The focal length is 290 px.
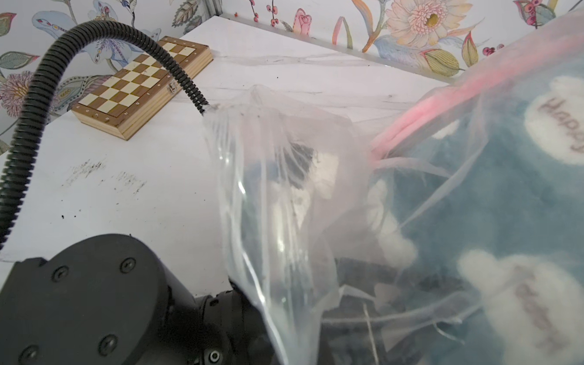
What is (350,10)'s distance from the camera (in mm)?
558

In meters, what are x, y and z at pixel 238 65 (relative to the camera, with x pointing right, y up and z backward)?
(-0.108, 0.221, -0.585)

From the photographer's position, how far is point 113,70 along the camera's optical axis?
2.154ft

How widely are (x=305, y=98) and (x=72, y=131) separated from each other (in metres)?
0.412

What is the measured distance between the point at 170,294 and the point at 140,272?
0.015 m

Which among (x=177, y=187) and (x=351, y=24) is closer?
(x=177, y=187)

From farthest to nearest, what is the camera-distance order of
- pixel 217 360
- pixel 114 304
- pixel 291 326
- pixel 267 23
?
pixel 267 23
pixel 217 360
pixel 114 304
pixel 291 326

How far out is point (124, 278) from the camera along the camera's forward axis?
0.120 metres

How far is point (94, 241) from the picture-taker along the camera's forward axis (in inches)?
5.11

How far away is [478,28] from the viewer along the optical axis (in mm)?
457

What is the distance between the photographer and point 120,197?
1.398 feet

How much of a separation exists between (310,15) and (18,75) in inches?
22.21

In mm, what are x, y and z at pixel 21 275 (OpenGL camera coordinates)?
(-111, -35, -125)

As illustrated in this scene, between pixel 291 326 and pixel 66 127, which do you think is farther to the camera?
pixel 66 127

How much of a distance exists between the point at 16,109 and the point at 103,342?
2.134ft

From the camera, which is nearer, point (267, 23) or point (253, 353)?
point (253, 353)

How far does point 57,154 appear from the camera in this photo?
49.0cm

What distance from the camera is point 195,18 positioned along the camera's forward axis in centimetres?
76.4

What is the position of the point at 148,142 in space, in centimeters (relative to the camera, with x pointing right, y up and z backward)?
(-23.5, 6.2, -48.6)

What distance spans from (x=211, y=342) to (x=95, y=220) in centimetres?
33.7

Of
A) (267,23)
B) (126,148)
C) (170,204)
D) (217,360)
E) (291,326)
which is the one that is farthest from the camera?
(267,23)

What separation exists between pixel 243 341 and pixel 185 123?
41.0 centimetres

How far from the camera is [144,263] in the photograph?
12.2 cm
